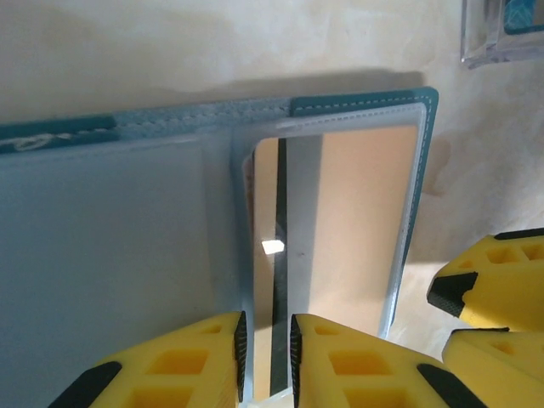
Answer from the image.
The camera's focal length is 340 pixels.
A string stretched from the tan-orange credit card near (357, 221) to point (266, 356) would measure 52 millimetres.
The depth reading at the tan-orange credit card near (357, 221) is 109 millimetres.
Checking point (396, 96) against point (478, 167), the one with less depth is point (396, 96).
